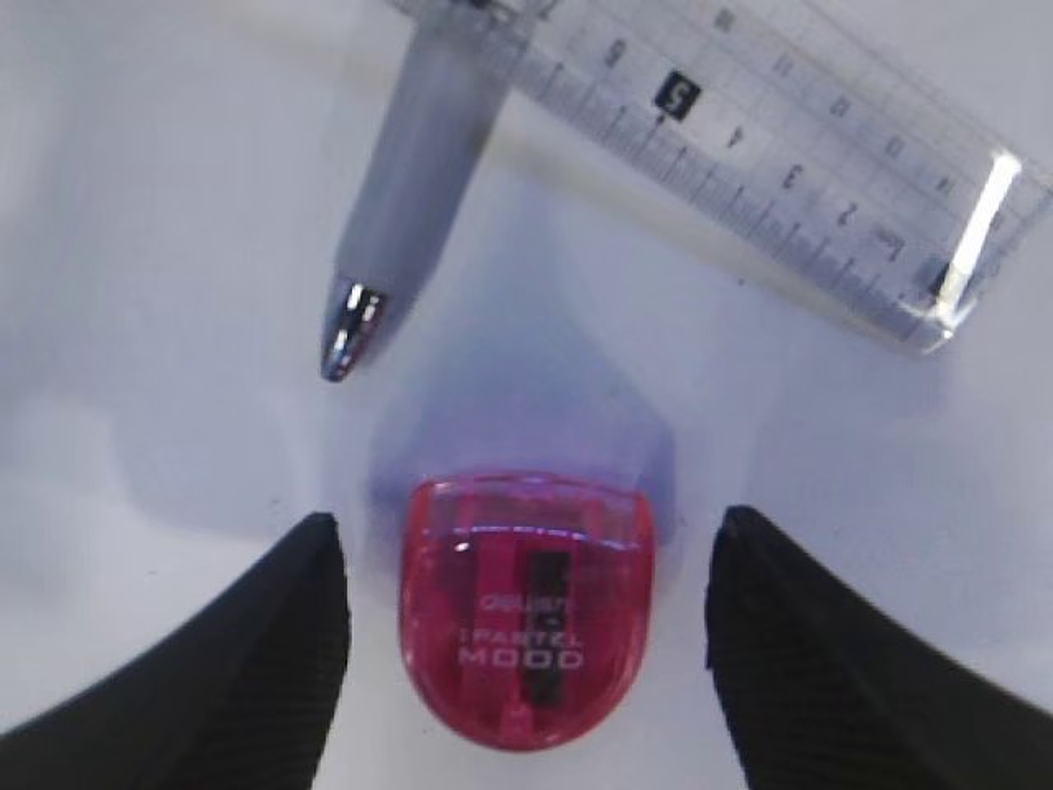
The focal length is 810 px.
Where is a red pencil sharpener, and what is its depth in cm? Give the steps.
Position in the image: (527, 604)
Edge pixels: (520, 751), (531, 473)
Size in pixels = √((531 − 520)² + (751 − 473)²) = 278 px
True size ≈ 4.1 cm
Distance = focal length × true size / size in pixels = 810 × 4.1 / 278 = 11.9 cm
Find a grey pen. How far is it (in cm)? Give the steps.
Position in the image: (413, 181)
Edge pixels: (361, 190), (452, 222)
Size in pixels = √((452 − 361)² + (222 − 190)²) = 96 px
True size ≈ 1.3 cm
Distance = focal length × true size / size in pixels = 810 × 1.3 / 96 = 11.0 cm
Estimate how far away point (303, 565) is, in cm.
9.8
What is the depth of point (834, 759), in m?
0.077
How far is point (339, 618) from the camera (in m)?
0.112
